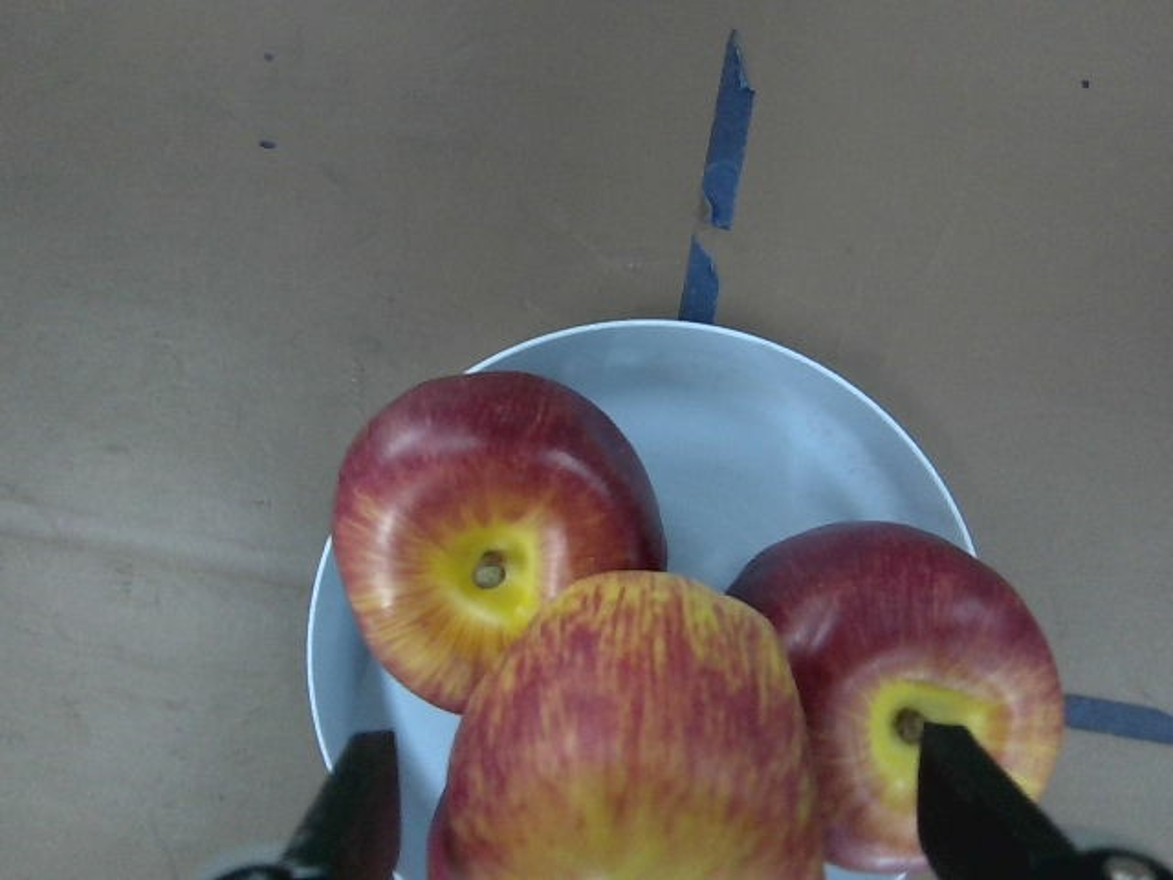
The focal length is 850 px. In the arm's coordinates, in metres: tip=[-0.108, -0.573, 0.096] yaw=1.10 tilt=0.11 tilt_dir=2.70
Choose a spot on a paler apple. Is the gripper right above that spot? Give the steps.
Paler apple: pixel (633, 732)
Spot straight below the gripper: (653, 749)
Gap right in the picture ≈ -0.005 m
Gap up in the picture ≈ 0.017 m
Picture right, in the arm's axes = (cos(yaw), sin(yaw)) = (cos(1.10), sin(1.10)) = (0.454, 0.891)
Picture up, in the arm's axes = (-sin(yaw), cos(yaw)) = (-0.891, 0.454)
Move = gap right · picture right + gap up · picture up = -0.005 · (0.454, 0.891) + 0.017 · (-0.891, 0.454) = (-0.017, 0.003) m
Goal = tip + move = (-0.108, -0.573) + (-0.017, 0.003) = (-0.125, -0.570) m
Length of the move = √((-0.017)² + 0.003²) = 0.017 m
Lined up (within 0.02 m)? 0.017 < 0.02, so yes
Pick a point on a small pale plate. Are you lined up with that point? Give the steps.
Small pale plate: pixel (770, 424)
Spot straight below the gripper: (653, 749)
Gap right in the picture ≈ 0.038 m
Gap up in the picture ≈ 0.063 m
Picture right, in the arm's axes = (cos(yaw), sin(yaw)) = (cos(1.10), sin(1.10)) = (0.454, 0.891)
Picture up, in the arm's axes = (-sin(yaw), cos(yaw)) = (-0.891, 0.454)
Move = gap right · picture right + gap up · picture up = 0.038 · (0.454, 0.891) + 0.063 · (-0.891, 0.454) = (-0.039, 0.062) m
Goal = tip + move = (-0.108, -0.573) + (-0.039, 0.062) = (-0.147, -0.511) m
Length of the move = √((-0.039)² + 0.062²) = 0.073 m
Lined up (within 0.02 m)? 0.073 ≥ 0.02, so no
